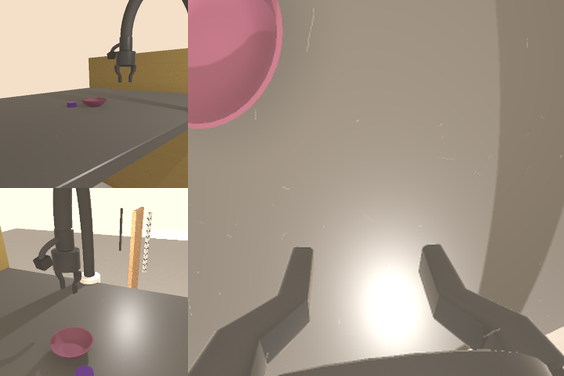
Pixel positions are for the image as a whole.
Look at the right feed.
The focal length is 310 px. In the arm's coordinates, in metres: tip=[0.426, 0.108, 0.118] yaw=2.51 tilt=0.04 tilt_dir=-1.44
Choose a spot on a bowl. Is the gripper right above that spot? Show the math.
Bowl: pixel (204, 39)
Where the gripper would land: (359, 172)
Error right in the image ≈ -0.097 m
Error up in the image ≈ 0.088 m
Image right, in the arm's axes = (cos(yaw), sin(yaw)) = (cos(2.51), sin(2.51)) = (-0.807, 0.590)
Image up, in the arm's axes = (-sin(yaw), cos(yaw)) = (-0.590, -0.807)
Move = error right × image right + error up × image up = -0.097 × (-0.807, 0.590) + 0.088 × (-0.590, -0.807) = (0.026, -0.128) m
Goal = tip + move = (0.426, 0.108) + (0.026, -0.128) = (0.452, -0.020) m
Distance to move = √(0.026² + (-0.128)²) = 0.131 m
Lined up (within 0.02 m)? 0.131 ≥ 0.02, so no
